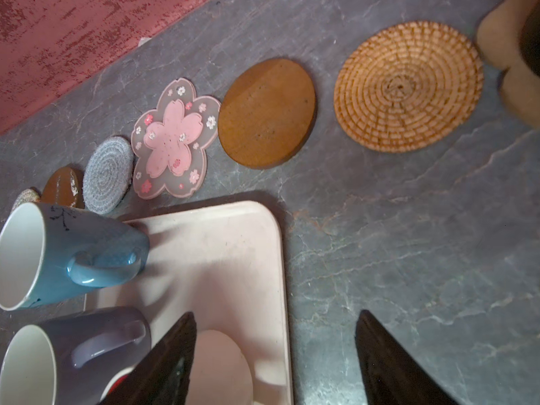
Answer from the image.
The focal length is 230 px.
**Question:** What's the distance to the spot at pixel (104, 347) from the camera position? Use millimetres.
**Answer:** Approximately 187 mm

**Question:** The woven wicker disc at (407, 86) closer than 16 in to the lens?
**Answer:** Yes

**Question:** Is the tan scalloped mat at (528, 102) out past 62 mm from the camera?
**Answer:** Yes

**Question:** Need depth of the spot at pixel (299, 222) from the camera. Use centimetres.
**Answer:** Approximately 21.0 cm

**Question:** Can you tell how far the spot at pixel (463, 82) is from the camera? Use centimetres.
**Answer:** Approximately 16.7 cm

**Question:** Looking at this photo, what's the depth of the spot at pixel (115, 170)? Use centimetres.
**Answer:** Approximately 32.3 cm

